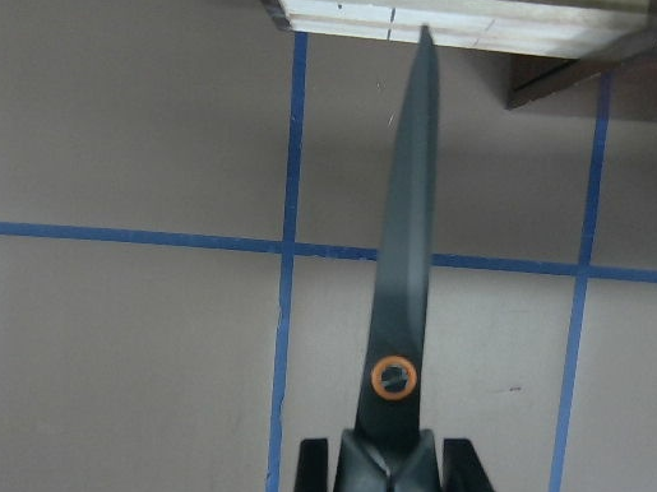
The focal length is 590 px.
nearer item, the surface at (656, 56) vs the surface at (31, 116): the surface at (656, 56)
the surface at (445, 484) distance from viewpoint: 0.15 m
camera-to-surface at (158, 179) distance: 0.46 m
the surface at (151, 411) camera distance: 0.48 m
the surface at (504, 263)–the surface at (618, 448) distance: 0.19 m
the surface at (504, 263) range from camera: 0.47 m
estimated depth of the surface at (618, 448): 0.49 m
